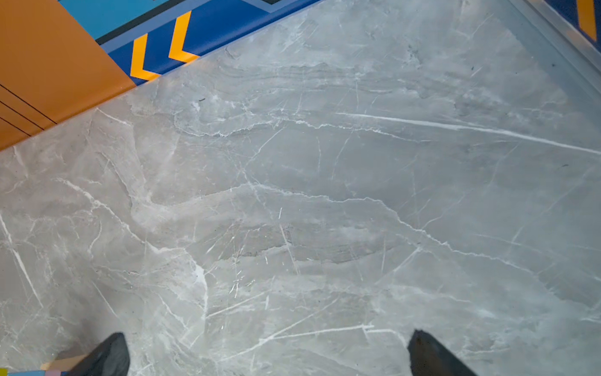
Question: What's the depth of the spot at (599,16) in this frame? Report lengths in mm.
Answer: 333 mm from the camera.

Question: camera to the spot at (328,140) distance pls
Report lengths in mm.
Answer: It's 327 mm away.

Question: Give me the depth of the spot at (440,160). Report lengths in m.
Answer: Depth: 0.285 m.

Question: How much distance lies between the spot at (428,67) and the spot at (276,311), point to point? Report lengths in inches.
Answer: Approximately 11.4 in.

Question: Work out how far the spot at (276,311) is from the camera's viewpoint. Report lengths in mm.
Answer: Around 265 mm.

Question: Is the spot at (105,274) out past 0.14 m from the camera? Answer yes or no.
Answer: Yes

